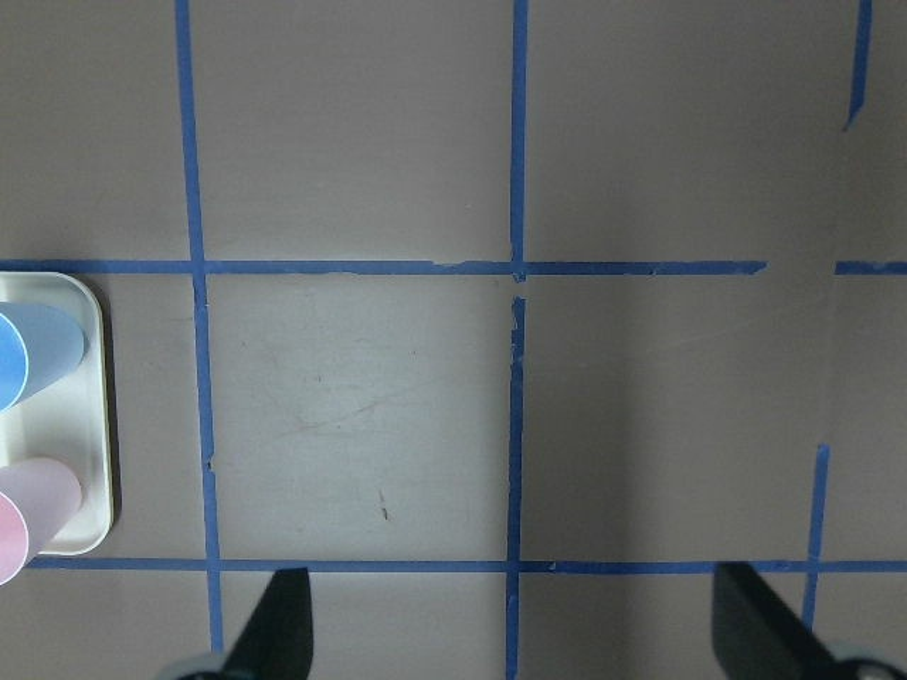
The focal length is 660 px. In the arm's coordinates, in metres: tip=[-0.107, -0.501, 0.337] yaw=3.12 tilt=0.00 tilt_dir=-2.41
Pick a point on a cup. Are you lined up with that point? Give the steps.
Cup: at (38, 489)
Where the gripper would land: (475, 367)
Gap right in the picture: about -0.313 m
Gap up in the picture: about -0.073 m
Picture right, in the arm's axes = (cos(yaw), sin(yaw)) = (cos(3.12), sin(3.12)) = (-1.000, 0.022)
Picture up, in the arm's axes = (-sin(yaw), cos(yaw)) = (-0.022, -1.000)
Move = gap right * picture right + gap up * picture up = -0.313 * (-1.000, 0.022) + (-0.073) * (-0.022, -1.000) = (0.315, 0.066) m
New position = tip + move = (-0.107, -0.501) + (0.315, 0.066) = (0.208, -0.435) m
Distance to move = sqrt(0.315^2 + 0.066^2) = 0.322 m
Lined up (within 0.02 m)? 0.322 >= 0.02, so no
